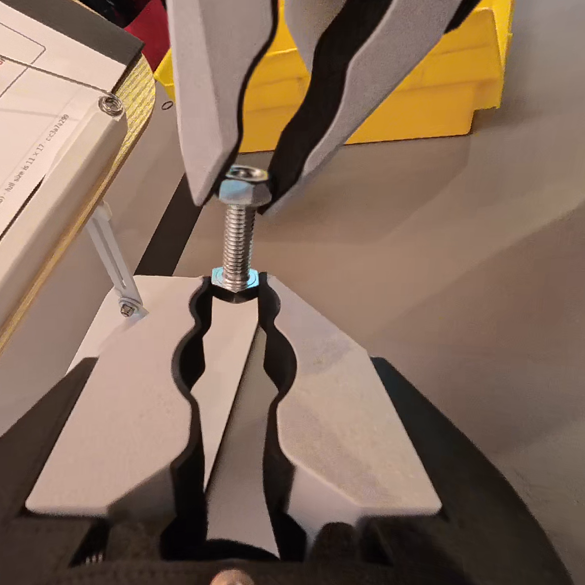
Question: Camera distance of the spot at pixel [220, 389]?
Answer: About 11.2 inches.

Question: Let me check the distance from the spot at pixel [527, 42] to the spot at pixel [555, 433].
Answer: About 14.7 inches.

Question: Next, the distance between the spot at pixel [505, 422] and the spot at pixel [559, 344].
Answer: About 2.3 inches.

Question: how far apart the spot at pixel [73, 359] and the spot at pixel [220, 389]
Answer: About 6.2 inches.

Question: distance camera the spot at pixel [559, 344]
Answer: About 10.2 inches.

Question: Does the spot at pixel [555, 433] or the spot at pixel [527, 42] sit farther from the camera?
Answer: The spot at pixel [527, 42].

